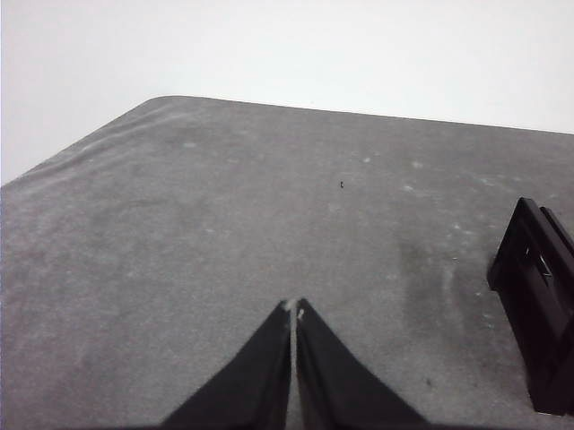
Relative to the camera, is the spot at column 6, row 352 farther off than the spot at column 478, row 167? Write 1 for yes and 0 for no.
0
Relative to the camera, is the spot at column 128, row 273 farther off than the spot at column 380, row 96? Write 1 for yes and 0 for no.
0
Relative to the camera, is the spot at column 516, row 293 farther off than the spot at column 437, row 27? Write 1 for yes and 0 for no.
0
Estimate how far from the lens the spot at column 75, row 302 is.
29.4 cm
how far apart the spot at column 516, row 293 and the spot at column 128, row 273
29.2 cm
